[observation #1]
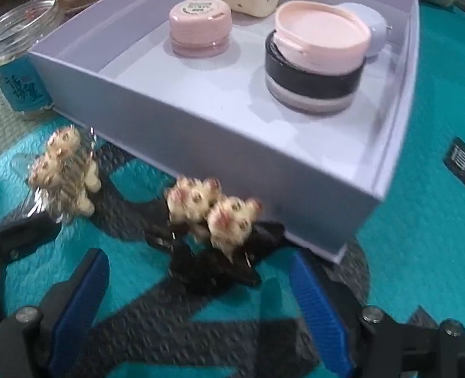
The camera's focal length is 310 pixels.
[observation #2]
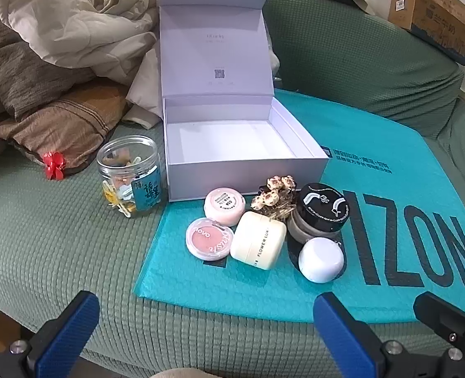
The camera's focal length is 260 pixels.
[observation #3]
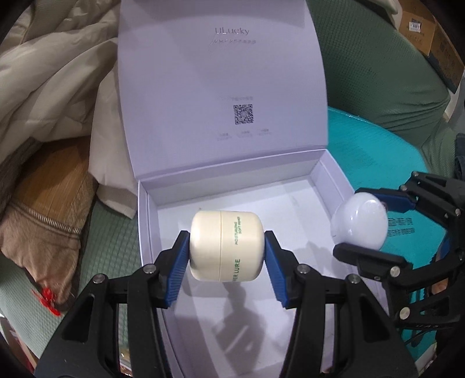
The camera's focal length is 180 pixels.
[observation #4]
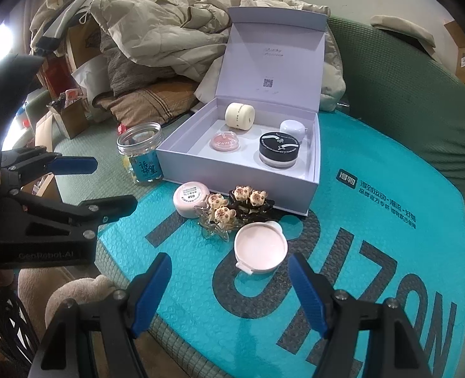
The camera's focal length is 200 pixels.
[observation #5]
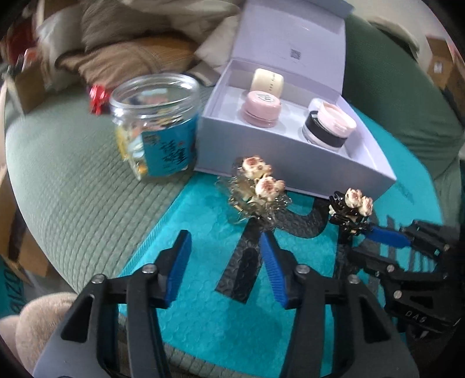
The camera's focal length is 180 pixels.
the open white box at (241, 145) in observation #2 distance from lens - 0.430 metres
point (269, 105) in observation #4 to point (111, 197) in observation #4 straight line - 0.339 metres
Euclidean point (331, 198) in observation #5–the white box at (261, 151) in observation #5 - 0.083 metres
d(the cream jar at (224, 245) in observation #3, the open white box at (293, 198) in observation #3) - 0.145 metres
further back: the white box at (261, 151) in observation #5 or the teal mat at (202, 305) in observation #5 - the white box
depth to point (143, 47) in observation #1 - 0.230 metres
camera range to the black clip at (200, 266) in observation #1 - 0.123 metres
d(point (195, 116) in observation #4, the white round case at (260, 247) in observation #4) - 0.253 metres
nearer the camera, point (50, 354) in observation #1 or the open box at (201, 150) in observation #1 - point (50, 354) in observation #1
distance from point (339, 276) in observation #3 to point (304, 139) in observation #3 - 0.166 metres
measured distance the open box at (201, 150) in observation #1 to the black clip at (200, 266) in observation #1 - 0.049 metres
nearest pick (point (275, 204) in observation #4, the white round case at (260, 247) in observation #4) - the white round case at (260, 247) in observation #4
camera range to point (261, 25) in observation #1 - 0.241 metres
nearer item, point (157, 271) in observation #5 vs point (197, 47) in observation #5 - point (157, 271) in observation #5
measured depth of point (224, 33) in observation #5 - 0.235 metres
